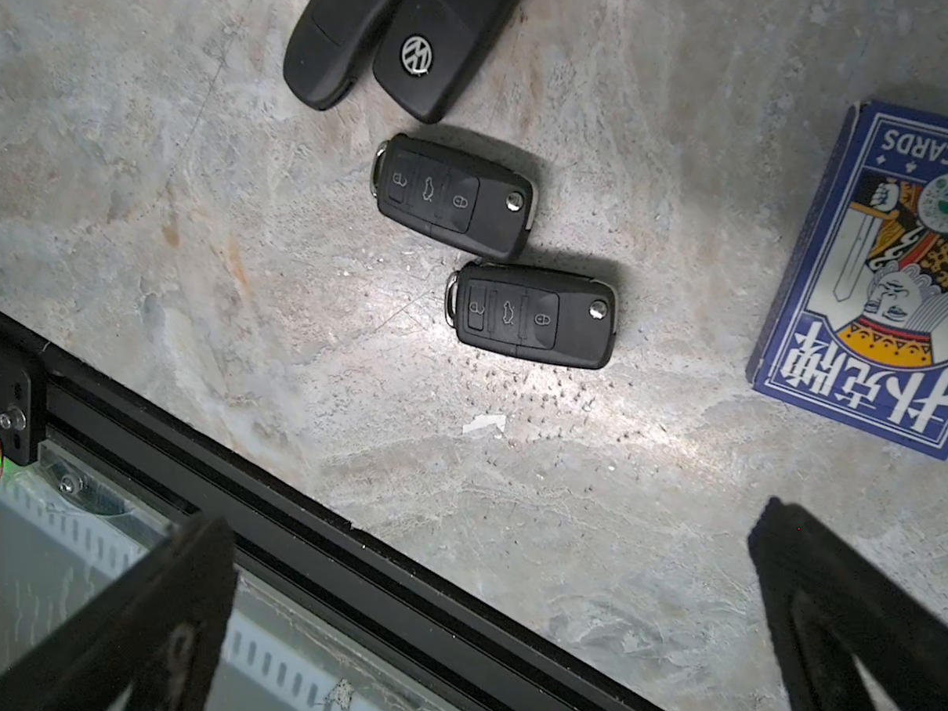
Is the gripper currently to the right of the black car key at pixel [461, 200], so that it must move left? Yep
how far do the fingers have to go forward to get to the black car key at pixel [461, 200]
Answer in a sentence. Counting only the direction the gripper points, the black car key at pixel [461, 200] is ahead of the jaw tips by 13.8cm.
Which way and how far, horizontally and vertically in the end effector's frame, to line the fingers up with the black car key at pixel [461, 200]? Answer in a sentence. Aligning the claw with the black car key at pixel [461, 200] in the end effector's frame takes 1.3cm to the left and 3.2cm up.
